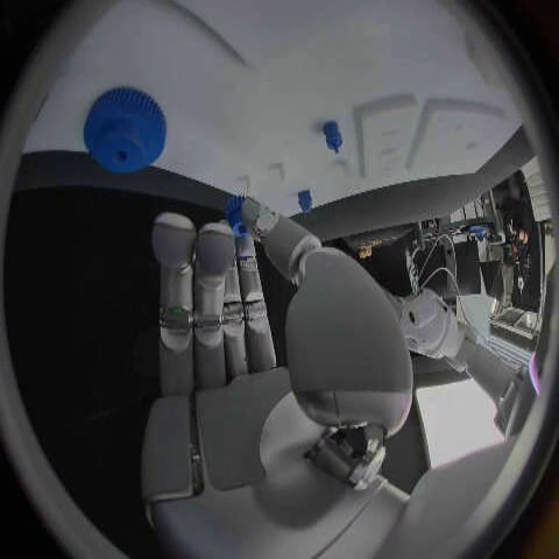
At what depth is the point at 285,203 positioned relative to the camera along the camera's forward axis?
247 millimetres

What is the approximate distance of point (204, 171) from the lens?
0.450ft

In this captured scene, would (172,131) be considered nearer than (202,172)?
Yes

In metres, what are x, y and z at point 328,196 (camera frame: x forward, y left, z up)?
(0.236, -0.089, 0.110)

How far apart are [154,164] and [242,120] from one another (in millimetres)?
88

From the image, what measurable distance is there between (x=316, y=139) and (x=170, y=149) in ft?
0.415

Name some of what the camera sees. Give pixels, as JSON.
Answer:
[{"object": "blue gear", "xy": [124, 122]}]

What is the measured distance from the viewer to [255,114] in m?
0.089

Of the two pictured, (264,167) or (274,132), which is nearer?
(274,132)

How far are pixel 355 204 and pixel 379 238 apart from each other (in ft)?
3.673

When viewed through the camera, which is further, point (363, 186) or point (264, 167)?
point (363, 186)

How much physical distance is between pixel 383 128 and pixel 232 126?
12.6 centimetres

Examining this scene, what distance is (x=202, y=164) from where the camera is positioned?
0.415ft

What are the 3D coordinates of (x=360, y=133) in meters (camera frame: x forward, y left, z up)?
(0.104, -0.076, 0.104)

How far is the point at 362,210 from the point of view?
0.329m

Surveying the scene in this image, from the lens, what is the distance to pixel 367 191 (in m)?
0.237

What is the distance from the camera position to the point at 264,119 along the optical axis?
0.308 ft

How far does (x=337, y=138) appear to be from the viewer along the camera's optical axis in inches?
3.92
